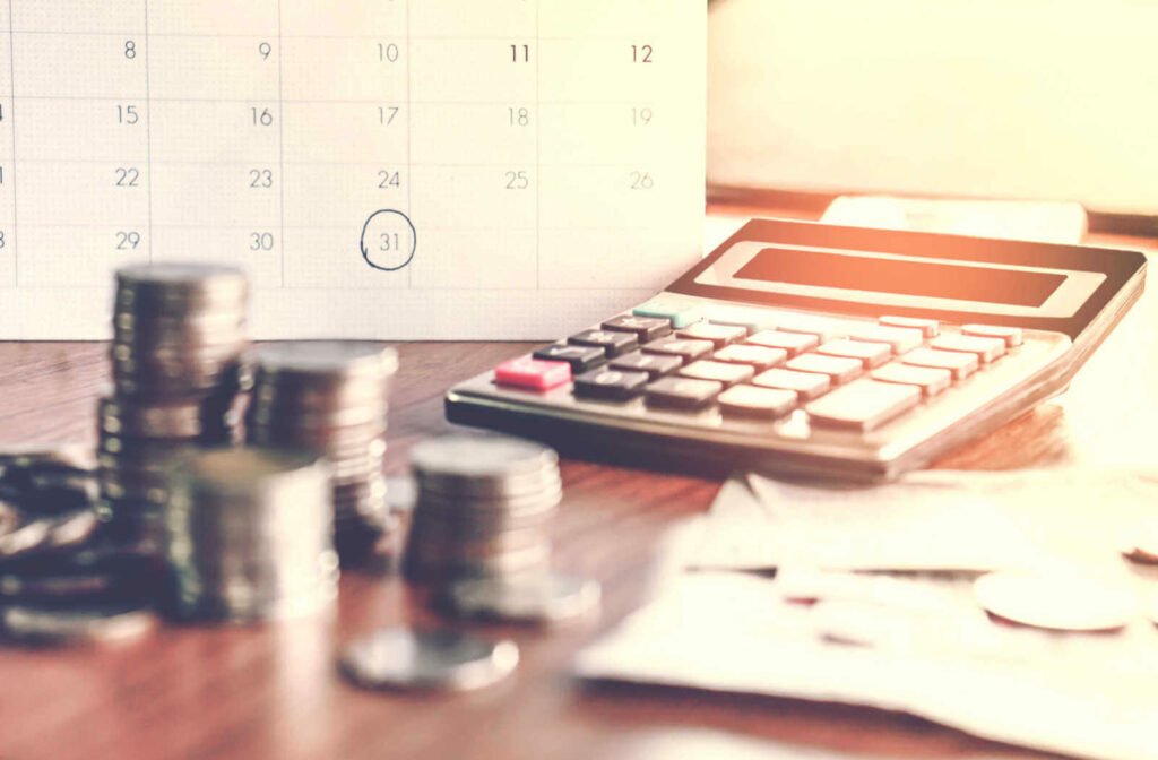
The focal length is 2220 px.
Q1. How much distance separates the camera from the tall coin stack near (170, 377) in centimeters?
A1. 35.7 cm.

Q2. how far apart the point at (551, 188) and the calculator display screen near (901, 277)
Report lengths in centimeters.
A2. 8.7 cm.

Q3. In this image, is the calculator over 20 cm away from the camera? Reply YES or NO.
A3. YES.

Q4. Next, the distance between the silver coin near (428, 661) and the calculator button near (863, 405). Report lengths in centimeters.
A4. 11.9 cm.

Q5. the depth at the point at (61, 236) in centimeters?
A5. 52.4 cm.

Q6. How far from the tall coin stack near (170, 377) is the calculator near (817, 352) in centimeters?
A6. 14.2 cm.

Q7. Estimate how far from the lens the silver coin near (428, 661) is. Report lengths in centimeters.
A7. 31.6 cm.

